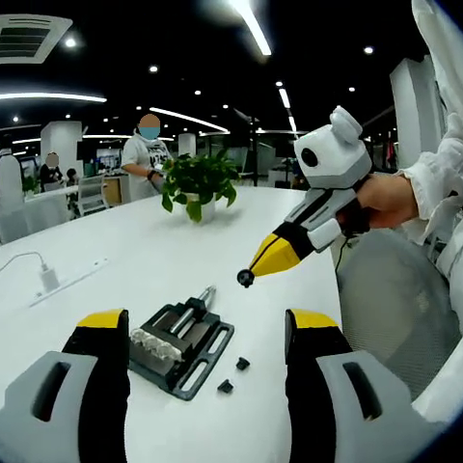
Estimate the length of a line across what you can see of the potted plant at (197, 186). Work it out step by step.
Real size ≈ 27.9 cm
Edge pixels: (162, 191), (230, 183)
Apparent size = sqrt((230 - 162)^2 + (191 - 183)^2) = 68 px
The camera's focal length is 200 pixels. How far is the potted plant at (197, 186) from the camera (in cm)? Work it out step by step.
Distance = focal length * real size / apparent size = 200 * 27.9 / 68 = 82.1 cm
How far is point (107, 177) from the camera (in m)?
4.469
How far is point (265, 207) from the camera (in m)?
1.126
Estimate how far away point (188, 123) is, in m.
5.436
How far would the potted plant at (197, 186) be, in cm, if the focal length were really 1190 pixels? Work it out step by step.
Distance = focal length * real size / apparent size = 1190 * 27.9 / 68 = 488.2 cm
